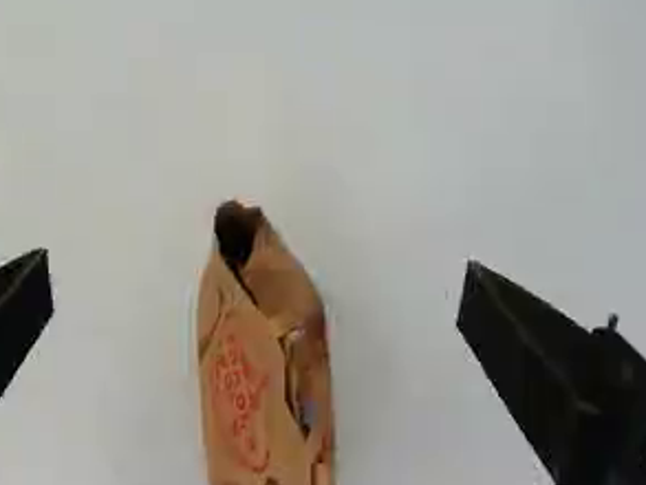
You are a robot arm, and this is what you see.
Depth to point <567, 195>, please. Use a full sentence.
In this image, the depth of point <567, 195> is roughly 96.5 cm.
Tell me the distance from the viewpoint to point <3, 120>. Use a full sentence.
The estimated depth of point <3, 120> from the camera is 84.9 cm.
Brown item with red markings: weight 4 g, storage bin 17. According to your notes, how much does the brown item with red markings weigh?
The brown item with red markings weighs 4 g.
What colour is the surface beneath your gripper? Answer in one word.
White
Please tell me the depth of point <276, 73> as seen from the camera. Use a full sentence.
The camera's distance to point <276, 73> comes out to 92.9 cm.
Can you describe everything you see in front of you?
A crumpled brown paper or cardboard item with red markings and a dark, open-looking tip lies on a plain, pale surface. Two black gripper fingers reach in from the left and right edges, with the item between them.
Give me the depth of the point at pixel <272, 419>. Use a full sentence.
The distance from the camera to the point at pixel <272, 419> is 57.6 cm.
